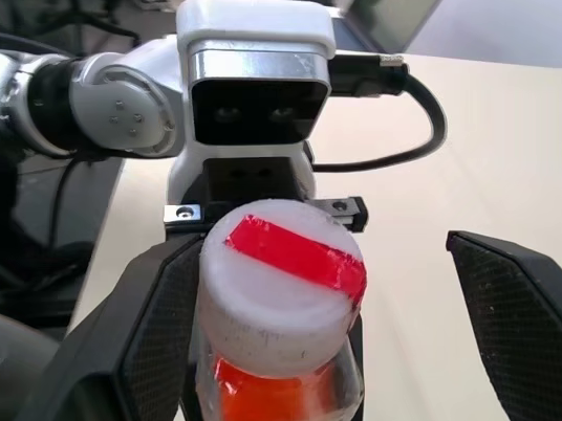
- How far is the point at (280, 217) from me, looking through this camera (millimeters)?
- 103 millimeters
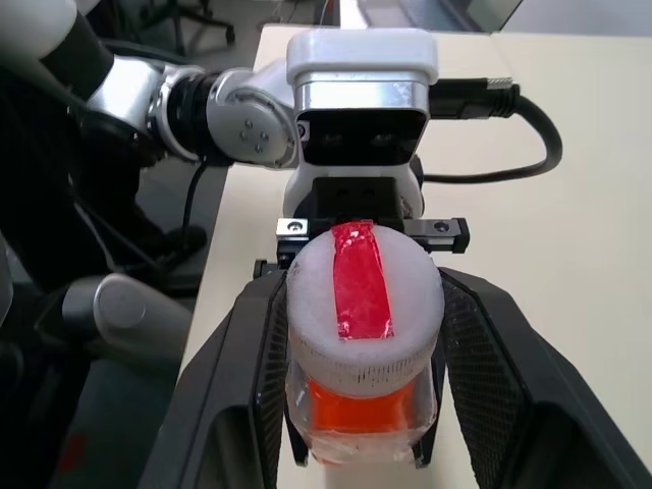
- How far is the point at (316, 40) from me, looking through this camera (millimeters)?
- 115 millimeters
